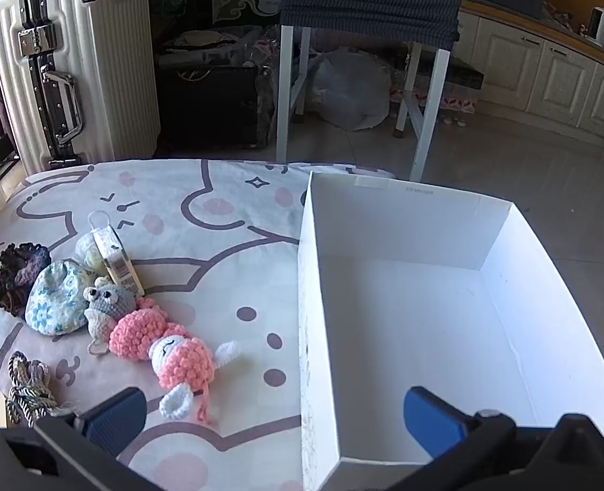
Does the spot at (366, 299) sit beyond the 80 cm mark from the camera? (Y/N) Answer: N
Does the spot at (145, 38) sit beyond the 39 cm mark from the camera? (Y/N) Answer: Y
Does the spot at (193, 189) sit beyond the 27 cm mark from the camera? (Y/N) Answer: Y
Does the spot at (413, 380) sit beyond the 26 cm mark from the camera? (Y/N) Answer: Y
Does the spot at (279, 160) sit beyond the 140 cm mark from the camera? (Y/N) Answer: N
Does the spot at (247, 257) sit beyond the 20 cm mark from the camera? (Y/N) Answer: Y
